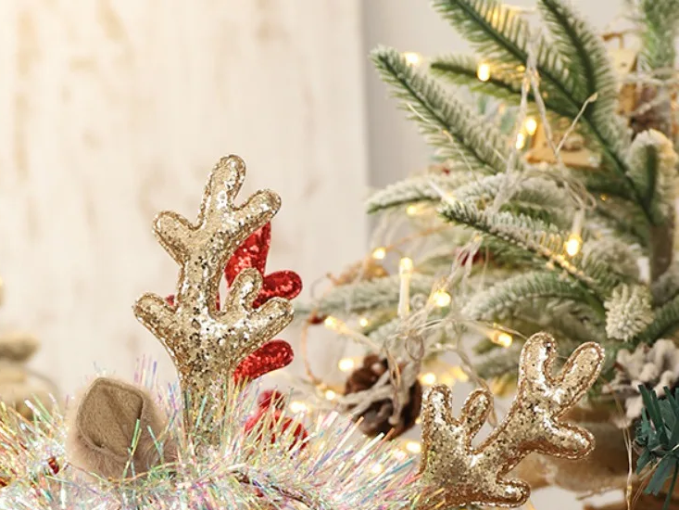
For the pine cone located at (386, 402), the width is four centimetres.
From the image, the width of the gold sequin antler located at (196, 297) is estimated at six centimetres.
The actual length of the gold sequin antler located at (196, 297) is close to eleven centimetres.
